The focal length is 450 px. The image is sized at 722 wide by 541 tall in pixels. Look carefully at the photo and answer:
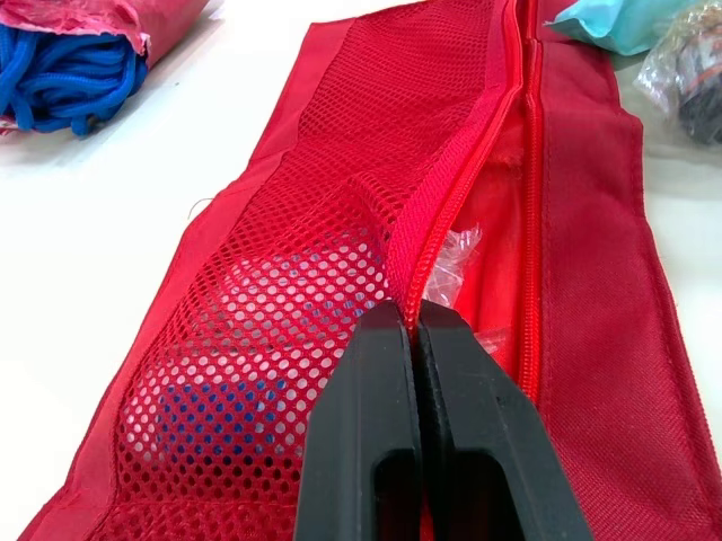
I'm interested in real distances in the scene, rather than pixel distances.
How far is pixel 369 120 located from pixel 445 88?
35 millimetres

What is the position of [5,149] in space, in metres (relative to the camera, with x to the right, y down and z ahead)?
(-0.298, -0.105, 0.361)

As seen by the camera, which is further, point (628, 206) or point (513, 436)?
point (628, 206)

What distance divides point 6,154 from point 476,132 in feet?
1.273

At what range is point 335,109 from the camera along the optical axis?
210 mm

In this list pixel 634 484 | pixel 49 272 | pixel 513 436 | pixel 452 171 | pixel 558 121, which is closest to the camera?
pixel 513 436

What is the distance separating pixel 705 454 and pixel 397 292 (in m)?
0.077

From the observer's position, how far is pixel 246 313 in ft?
0.406

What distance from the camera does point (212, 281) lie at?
13.8cm

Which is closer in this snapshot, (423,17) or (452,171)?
(452,171)

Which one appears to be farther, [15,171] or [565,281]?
[15,171]

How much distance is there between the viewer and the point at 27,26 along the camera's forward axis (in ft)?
0.850

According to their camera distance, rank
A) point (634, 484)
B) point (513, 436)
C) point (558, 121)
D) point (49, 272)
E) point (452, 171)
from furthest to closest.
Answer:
point (49, 272) → point (558, 121) → point (452, 171) → point (634, 484) → point (513, 436)

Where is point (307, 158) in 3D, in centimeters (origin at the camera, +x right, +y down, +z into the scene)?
(-2.4, -5.0, 18.9)

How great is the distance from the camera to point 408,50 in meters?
0.221

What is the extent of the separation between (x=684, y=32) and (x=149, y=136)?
0.286 meters

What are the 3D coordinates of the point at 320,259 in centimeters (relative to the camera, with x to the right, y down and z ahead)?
(-1.2, -0.4, 12.9)

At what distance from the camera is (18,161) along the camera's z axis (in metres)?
0.330

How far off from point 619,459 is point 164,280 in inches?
6.38

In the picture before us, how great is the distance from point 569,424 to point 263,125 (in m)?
0.212

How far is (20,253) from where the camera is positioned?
0.236 meters

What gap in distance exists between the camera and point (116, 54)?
0.303 m

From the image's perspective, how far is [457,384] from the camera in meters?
0.065
